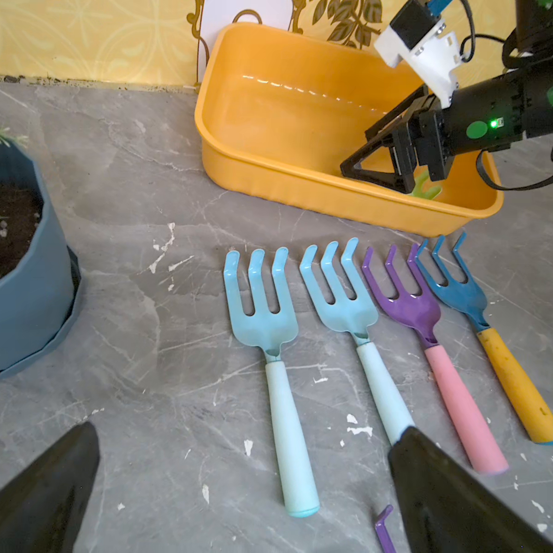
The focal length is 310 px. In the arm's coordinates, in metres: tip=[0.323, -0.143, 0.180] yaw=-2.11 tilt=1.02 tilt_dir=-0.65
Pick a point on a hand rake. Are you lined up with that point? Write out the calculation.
Hand rake: pixel (265, 331)
Going straight down, the gripper lands at: (199, 458)
Error right in the picture ≈ 0.055 m
Error up in the picture ≈ 0.097 m
Picture right, in the arm's axes = (cos(yaw), sin(yaw)) = (cos(-2.11), sin(-2.11)) = (-0.513, -0.858)
Picture up, in the arm's axes = (-sin(yaw), cos(yaw)) = (0.858, -0.513)
Move = error right * picture right + error up * picture up = 0.055 * (-0.513, -0.858) + 0.097 * (0.858, -0.513) = (0.055, -0.097) m
New position = tip + move = (0.323, -0.143) + (0.055, -0.097) = (0.378, -0.240) m
Distance to move = sqrt(0.055^2 + (-0.097)^2) = 0.112 m
Lined up (within 0.02 m)? 0.112 >= 0.02, so no
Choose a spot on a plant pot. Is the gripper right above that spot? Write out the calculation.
Plant pot: pixel (16, 321)
Going straight down, the gripper lands at: (199, 458)
Error right in the picture ≈ -0.119 m
Error up in the picture ≈ 0.064 m
Picture right, in the arm's axes = (cos(yaw), sin(yaw)) = (cos(-2.11), sin(-2.11)) = (-0.513, -0.858)
Picture up, in the arm's axes = (-sin(yaw), cos(yaw)) = (0.858, -0.513)
Move = error right * picture right + error up * picture up = -0.119 * (-0.513, -0.858) + 0.064 * (0.858, -0.513) = (0.116, 0.069) m
New position = tip + move = (0.323, -0.143) + (0.116, 0.069) = (0.439, -0.074) m
Distance to move = sqrt(0.116^2 + 0.069^2) = 0.135 m
Lined up (within 0.02 m)? 0.135 >= 0.02, so no
